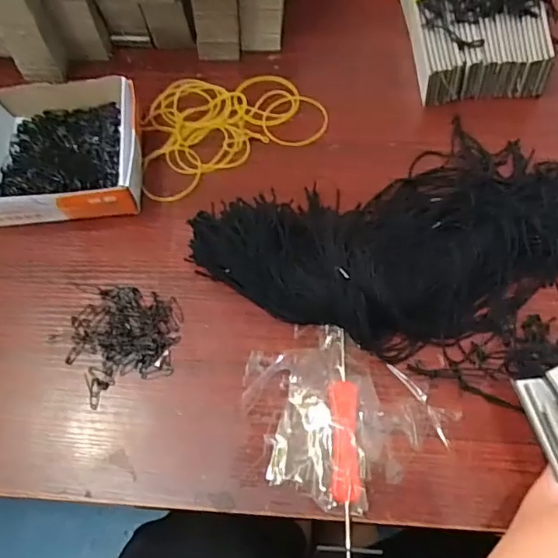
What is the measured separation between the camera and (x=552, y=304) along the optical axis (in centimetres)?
32.5

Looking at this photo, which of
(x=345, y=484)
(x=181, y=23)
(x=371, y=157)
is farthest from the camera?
(x=181, y=23)

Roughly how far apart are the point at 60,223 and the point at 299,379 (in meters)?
0.202

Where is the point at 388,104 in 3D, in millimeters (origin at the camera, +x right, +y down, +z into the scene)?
(84, -133, 422)

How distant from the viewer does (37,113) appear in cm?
41.8

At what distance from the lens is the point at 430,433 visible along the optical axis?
0.953ft

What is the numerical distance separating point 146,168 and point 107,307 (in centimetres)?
11.2

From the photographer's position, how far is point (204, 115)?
421 mm

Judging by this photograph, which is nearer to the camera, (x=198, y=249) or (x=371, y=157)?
(x=198, y=249)

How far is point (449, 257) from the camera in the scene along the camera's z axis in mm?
313

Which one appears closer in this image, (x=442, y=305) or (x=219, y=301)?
(x=442, y=305)

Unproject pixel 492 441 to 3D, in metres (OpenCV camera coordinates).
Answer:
(0.117, 0.089, 0.286)

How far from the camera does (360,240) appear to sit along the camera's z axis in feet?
1.095

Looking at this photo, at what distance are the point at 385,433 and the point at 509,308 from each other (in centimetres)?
11.3

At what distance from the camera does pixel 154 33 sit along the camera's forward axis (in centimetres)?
45.1

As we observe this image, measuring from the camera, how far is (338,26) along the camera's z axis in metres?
0.470

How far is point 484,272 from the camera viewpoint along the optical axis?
319 mm

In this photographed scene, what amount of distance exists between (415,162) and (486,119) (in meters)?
0.064

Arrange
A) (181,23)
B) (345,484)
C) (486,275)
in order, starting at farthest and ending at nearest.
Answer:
(181,23) > (486,275) > (345,484)

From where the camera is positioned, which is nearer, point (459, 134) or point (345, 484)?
point (345, 484)

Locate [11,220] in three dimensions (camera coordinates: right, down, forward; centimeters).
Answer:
(-18.1, -3.9, 37.4)

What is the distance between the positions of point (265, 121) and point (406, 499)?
0.283m

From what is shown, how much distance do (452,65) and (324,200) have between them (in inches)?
5.26
